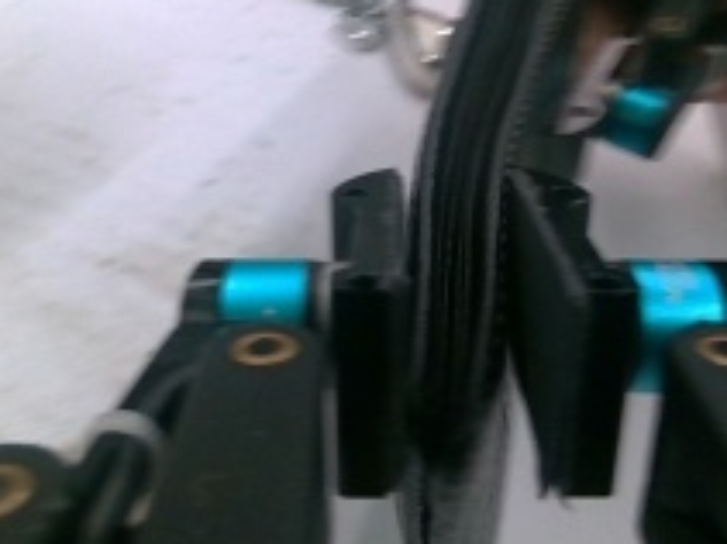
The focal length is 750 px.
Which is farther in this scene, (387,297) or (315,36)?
(315,36)

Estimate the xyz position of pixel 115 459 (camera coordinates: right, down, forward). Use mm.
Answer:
(-21, 16, 66)

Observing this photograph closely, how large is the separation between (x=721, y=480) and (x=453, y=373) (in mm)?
42

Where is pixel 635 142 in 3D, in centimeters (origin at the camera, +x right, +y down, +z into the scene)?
(6.3, -3.0, 17.0)

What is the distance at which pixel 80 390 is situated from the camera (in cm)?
16.9

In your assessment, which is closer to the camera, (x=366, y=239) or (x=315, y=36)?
(x=366, y=239)

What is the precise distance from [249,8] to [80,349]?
0.205 m

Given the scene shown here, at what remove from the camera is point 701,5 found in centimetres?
17.4

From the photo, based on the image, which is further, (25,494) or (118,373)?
(118,373)

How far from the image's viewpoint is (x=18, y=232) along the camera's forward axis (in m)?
0.195

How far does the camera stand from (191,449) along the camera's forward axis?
0.061 meters

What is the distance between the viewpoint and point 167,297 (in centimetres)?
19.6

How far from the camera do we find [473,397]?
3.92 inches

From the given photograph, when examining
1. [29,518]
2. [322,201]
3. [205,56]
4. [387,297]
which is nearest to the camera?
[29,518]

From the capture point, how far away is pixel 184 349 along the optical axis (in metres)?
0.083

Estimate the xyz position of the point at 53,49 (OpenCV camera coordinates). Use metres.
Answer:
(-0.108, -0.078, 0.259)

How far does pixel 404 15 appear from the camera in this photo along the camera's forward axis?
36.1 centimetres

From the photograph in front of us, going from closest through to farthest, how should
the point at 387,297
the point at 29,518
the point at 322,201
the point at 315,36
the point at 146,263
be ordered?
the point at 29,518, the point at 387,297, the point at 146,263, the point at 322,201, the point at 315,36

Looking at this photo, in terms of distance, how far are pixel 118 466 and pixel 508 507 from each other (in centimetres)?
13.5

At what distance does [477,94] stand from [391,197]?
0.82 inches

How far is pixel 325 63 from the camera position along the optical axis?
12.38 inches

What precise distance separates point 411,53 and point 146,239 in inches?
7.20
